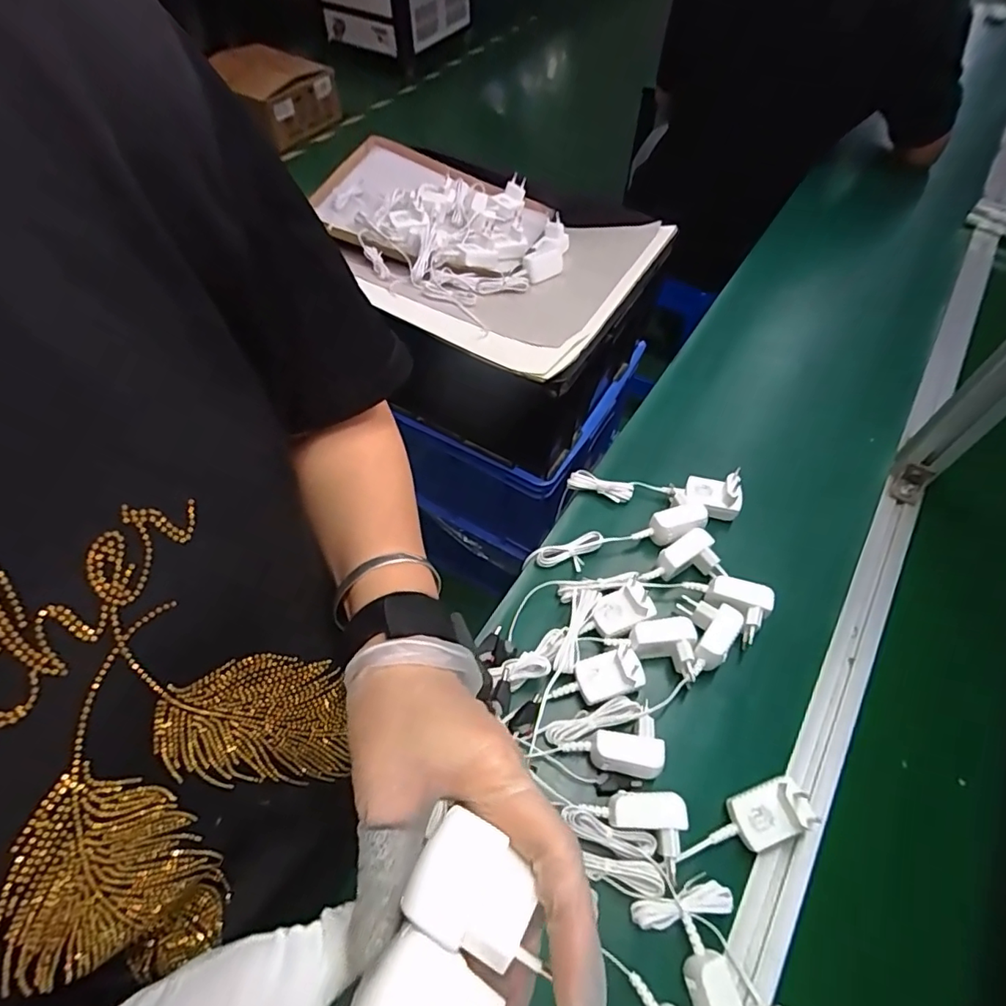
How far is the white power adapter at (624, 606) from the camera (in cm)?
53.0
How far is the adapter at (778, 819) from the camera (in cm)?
43.9
